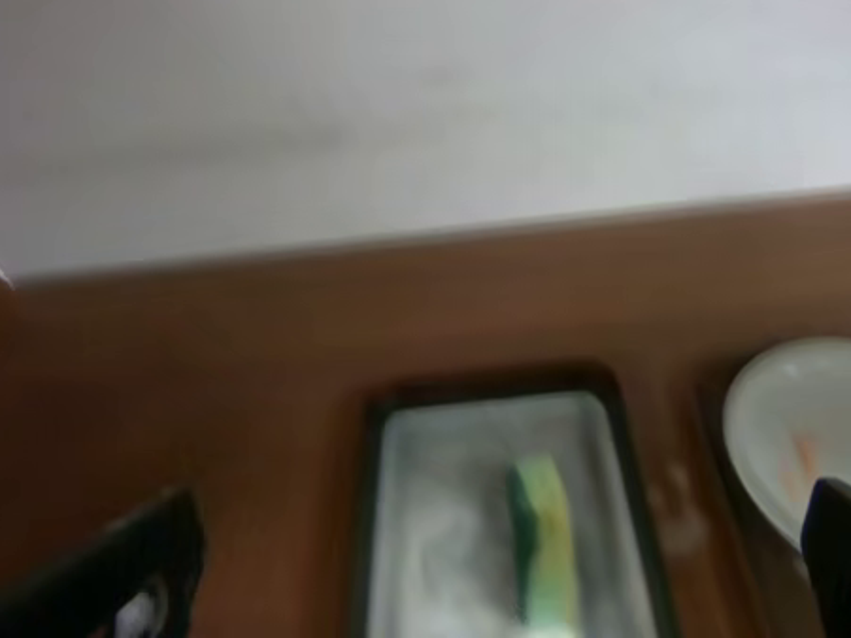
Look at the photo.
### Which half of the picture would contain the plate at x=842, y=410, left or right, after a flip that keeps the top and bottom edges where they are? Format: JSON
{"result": "left"}

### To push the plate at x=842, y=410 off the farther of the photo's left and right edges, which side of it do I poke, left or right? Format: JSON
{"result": "right"}

